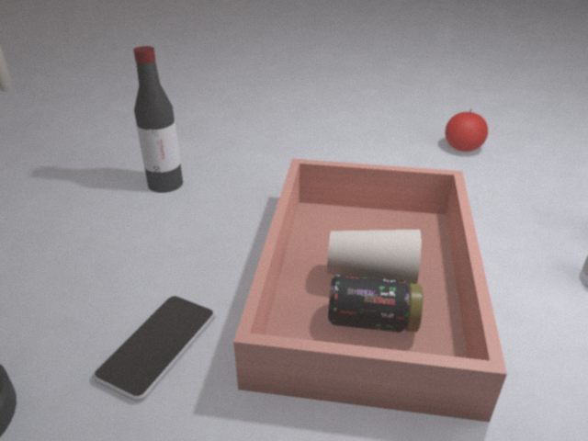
What's the z-distance of the cup near [376, 254] from the camera?
(1) 0.645 metres
(2) 1.271 metres
(1)
quick check: the phone near [153, 348] or the spot at [429, 193] closer to cam?
(1) the phone near [153, 348]
(2) the spot at [429, 193]
(1)
How far into the scene is the spot at [331, 5], counting from the camera?
(1) 6.498 metres
(2) 4.338 metres
(3) 1.933 metres
(4) 2.896 metres
(3)
Depth estimate for the bottle near [156, 126], please.
(1) 0.814 metres
(2) 1.559 metres
(1)
Distance of the jar near [375, 303] from the lens?
(1) 0.593 metres
(2) 2.302 metres
(3) 1.168 metres
(1)
Please tell me the depth of the spot at [295, 232] as seen from the camera.
(1) 1.579 metres
(2) 0.787 metres
(2)
Please determine whether the spot at [470, 326] is closer to the camera than the spot at [571, 130].
(1) Yes
(2) No
(1)
